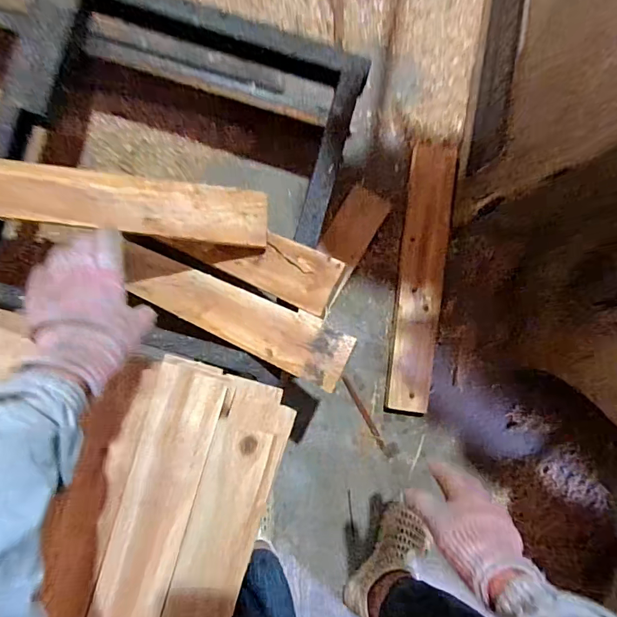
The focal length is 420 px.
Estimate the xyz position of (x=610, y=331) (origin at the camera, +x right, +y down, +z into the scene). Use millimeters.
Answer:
(425, 36, 659)

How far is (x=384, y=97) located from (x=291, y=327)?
54.5 centimetres

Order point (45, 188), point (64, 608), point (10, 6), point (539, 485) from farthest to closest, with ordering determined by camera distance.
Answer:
point (539, 485) → point (10, 6) → point (45, 188) → point (64, 608)

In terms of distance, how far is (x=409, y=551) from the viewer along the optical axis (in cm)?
73.6

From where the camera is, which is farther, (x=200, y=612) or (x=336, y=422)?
(x=336, y=422)

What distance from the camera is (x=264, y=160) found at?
837 mm

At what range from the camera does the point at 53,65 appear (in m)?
0.605

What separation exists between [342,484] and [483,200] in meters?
0.569

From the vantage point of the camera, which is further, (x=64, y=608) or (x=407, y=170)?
(x=407, y=170)

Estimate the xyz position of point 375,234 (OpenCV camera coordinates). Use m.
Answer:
(0.121, -0.137, 0.844)

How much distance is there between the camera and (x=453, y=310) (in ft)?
2.817

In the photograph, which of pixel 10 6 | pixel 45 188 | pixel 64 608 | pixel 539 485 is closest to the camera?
pixel 64 608

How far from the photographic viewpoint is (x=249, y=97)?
721mm

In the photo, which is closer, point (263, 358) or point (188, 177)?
point (263, 358)

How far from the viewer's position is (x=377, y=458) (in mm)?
822

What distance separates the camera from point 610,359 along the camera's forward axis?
650 mm

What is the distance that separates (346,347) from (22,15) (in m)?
0.706

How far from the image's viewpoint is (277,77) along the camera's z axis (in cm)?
82.1

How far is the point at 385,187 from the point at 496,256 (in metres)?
0.246

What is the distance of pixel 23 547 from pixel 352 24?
0.982 m

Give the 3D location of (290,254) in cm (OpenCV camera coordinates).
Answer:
(-3.0, -7.6, 62.5)

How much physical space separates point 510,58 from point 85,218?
28.49 inches

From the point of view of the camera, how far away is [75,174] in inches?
23.30
